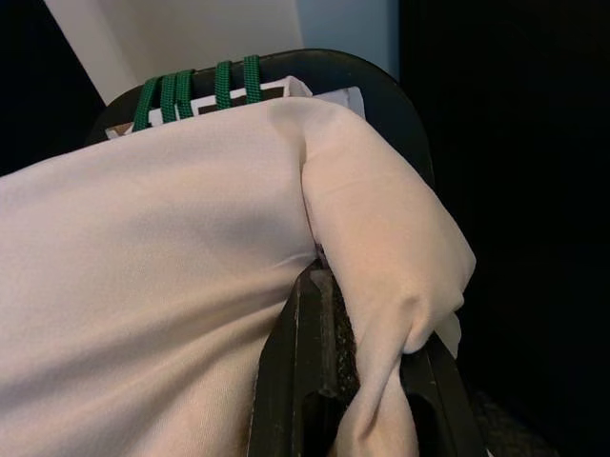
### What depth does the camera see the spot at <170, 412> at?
71 mm.

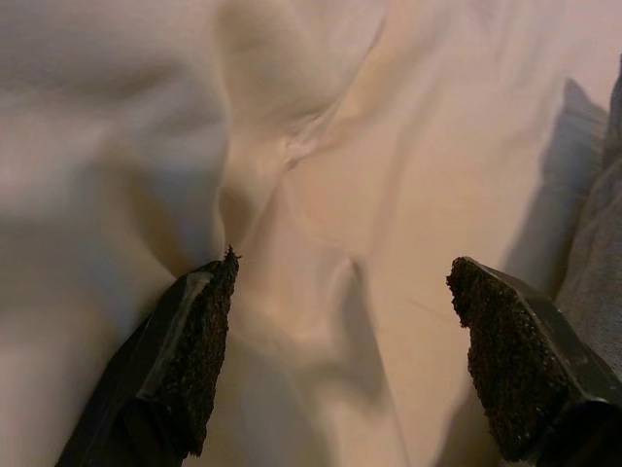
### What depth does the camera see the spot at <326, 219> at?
184 mm.

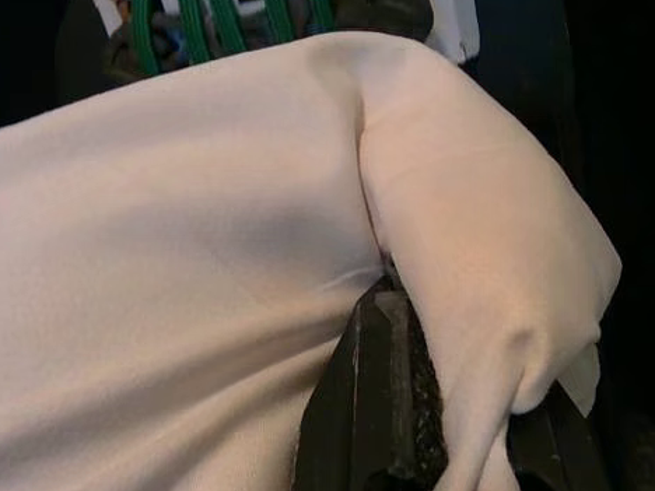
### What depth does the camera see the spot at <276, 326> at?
93 mm.

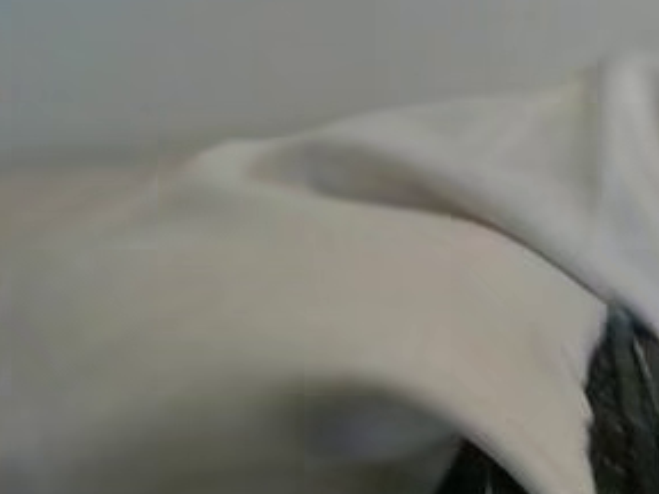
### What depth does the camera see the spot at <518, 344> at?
87 mm.

